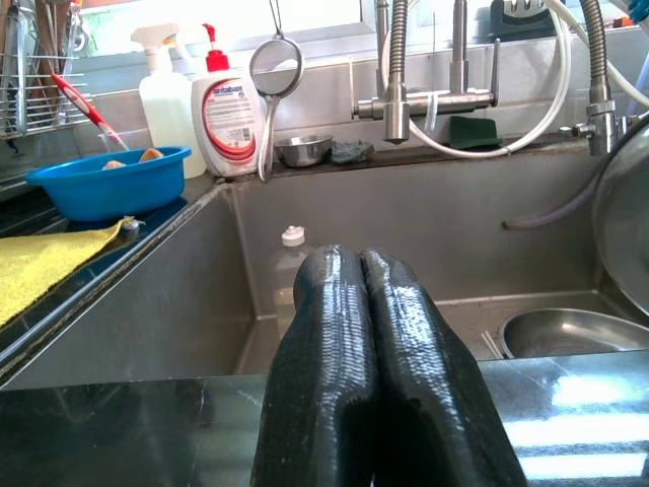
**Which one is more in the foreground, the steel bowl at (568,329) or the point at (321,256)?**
That's the point at (321,256).

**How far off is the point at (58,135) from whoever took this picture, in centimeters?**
Close to 58.9 centimeters.

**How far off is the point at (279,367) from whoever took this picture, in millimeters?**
The depth is 65 millimeters.

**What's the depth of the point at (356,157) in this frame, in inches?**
The depth is 21.5 inches.

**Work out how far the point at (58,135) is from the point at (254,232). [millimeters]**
~327 millimeters

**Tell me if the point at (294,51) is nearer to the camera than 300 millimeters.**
No.

